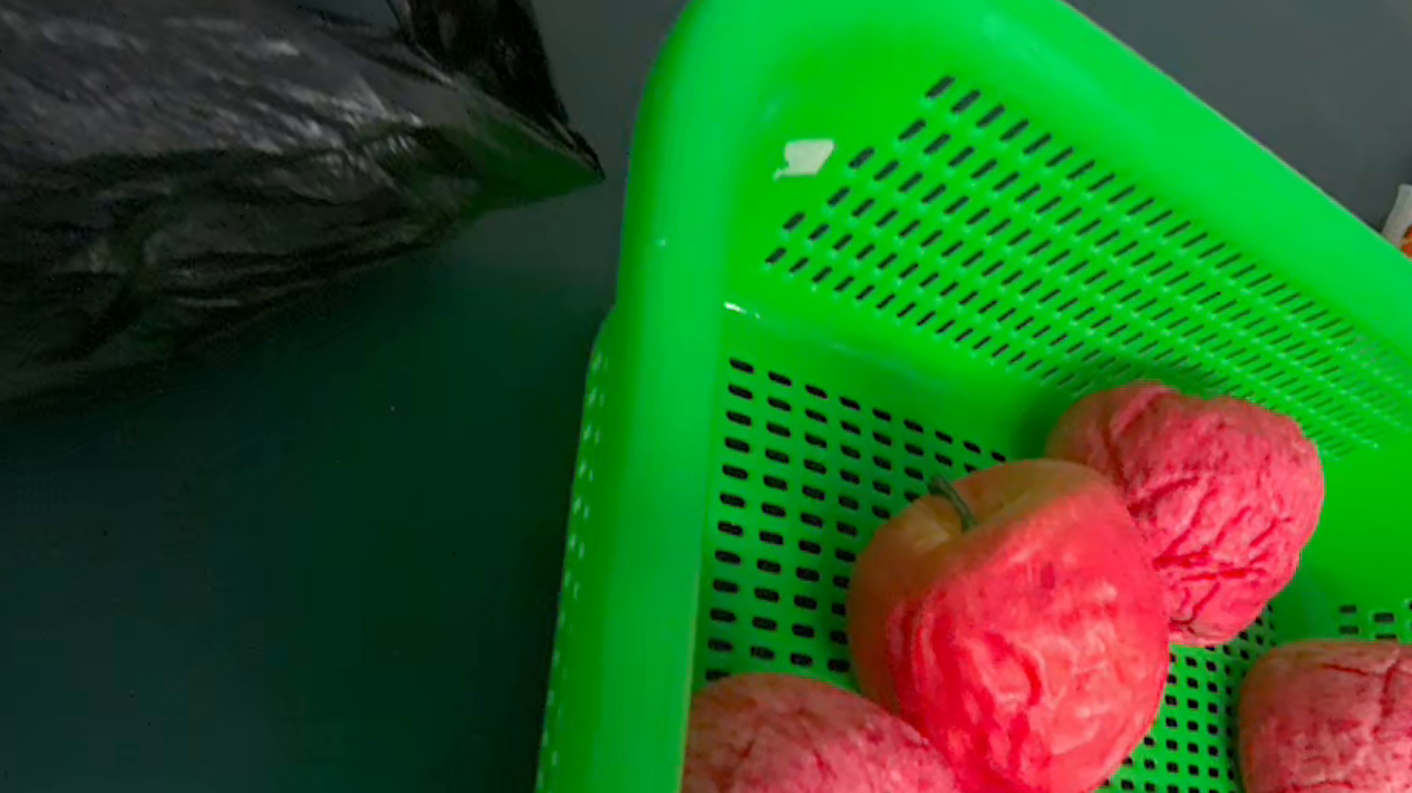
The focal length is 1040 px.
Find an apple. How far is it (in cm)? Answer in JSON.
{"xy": [1009, 599], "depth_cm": 21.4}
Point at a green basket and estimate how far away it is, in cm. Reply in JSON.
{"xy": [947, 224], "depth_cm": 24.2}
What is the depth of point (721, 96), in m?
0.153
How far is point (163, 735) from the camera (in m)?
0.175
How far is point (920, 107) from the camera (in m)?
0.207
